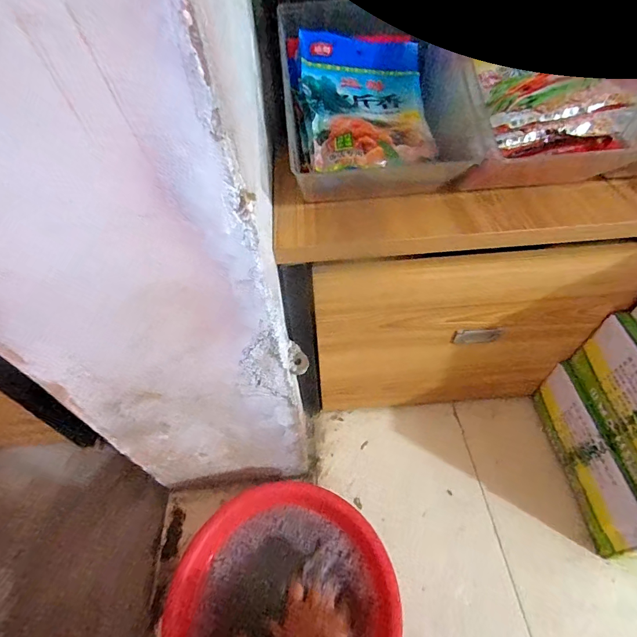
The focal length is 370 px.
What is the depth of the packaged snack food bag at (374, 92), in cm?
45.7
